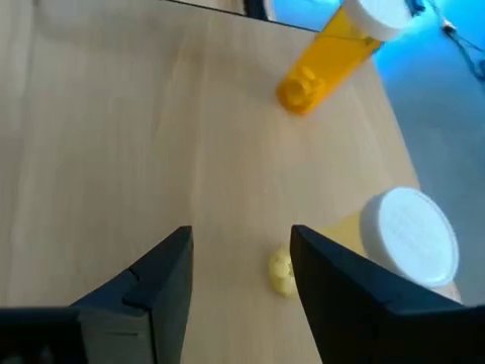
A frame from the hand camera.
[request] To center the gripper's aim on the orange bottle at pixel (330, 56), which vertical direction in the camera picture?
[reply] Go up.
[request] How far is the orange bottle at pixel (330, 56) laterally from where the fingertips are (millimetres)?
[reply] 39 mm right or so.
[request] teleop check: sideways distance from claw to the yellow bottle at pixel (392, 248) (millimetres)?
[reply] That's 32 mm right.
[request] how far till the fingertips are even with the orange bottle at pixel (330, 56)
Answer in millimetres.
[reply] Estimated 56 mm.
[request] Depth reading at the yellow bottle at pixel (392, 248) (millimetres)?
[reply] 78 mm or so.
